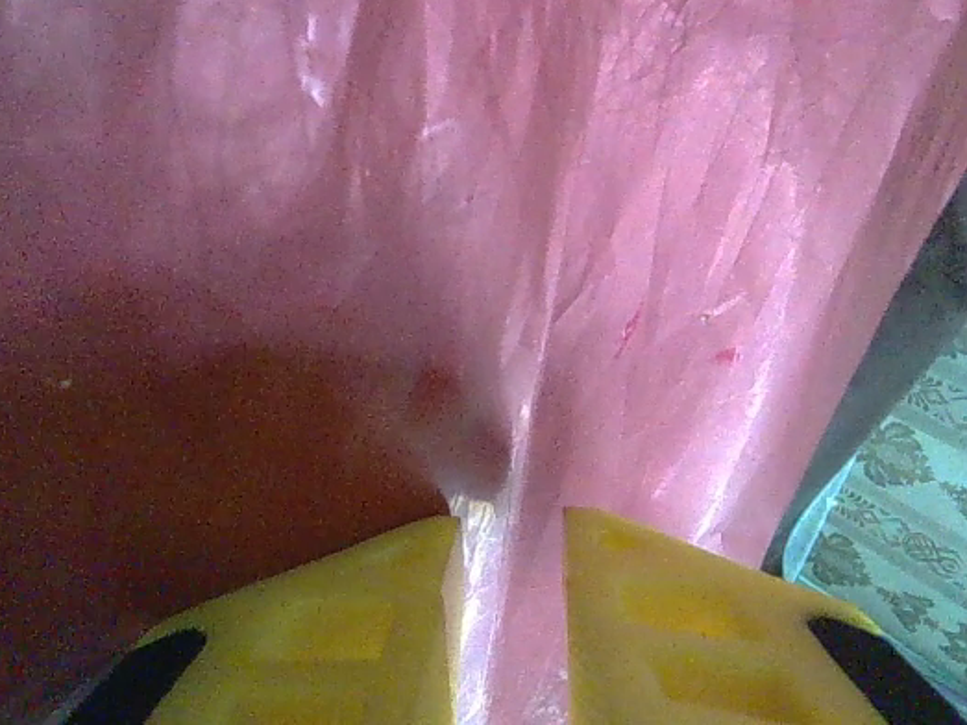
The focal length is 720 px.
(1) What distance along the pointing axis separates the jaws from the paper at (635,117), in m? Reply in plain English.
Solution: Ignoring sideways offset, the paper at (635,117) is ahead of the fingertips along the gripper's axis by 0.027 metres.
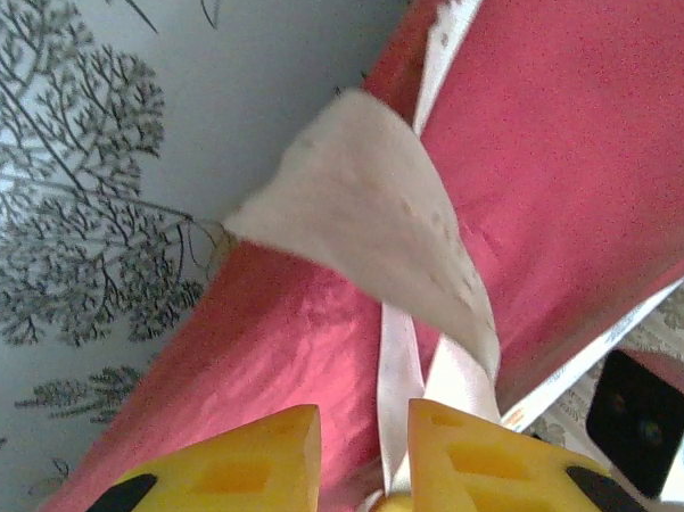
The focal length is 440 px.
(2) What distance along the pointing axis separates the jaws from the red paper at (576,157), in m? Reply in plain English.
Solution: Ignoring sideways offset, the red paper at (576,157) is ahead of the fingertips along the gripper's axis by 0.072 metres.
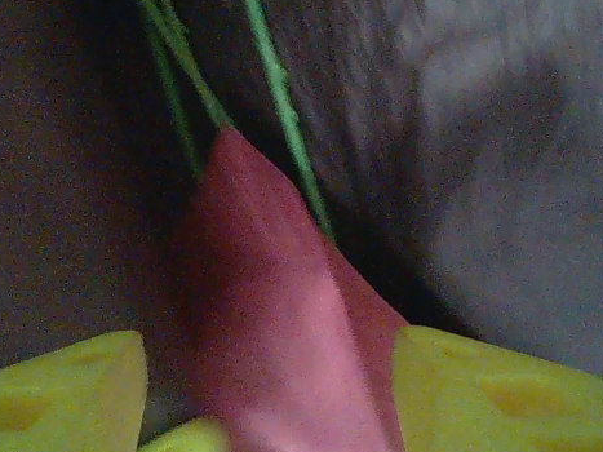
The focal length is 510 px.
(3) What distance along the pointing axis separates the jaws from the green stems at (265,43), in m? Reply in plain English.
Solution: Ignoring sideways offset, the green stems at (265,43) is ahead of the fingertips along the gripper's axis by 0.140 metres.
